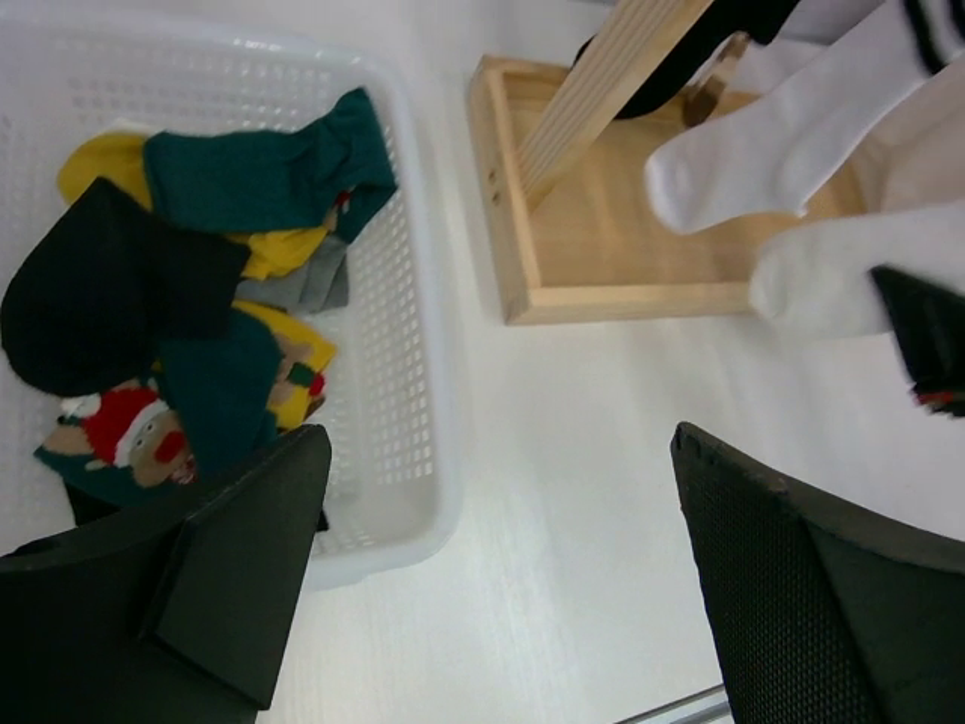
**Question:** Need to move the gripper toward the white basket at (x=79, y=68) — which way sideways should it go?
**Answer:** Left.

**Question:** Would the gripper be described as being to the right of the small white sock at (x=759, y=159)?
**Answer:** No.

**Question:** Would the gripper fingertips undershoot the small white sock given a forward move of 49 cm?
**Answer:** No.

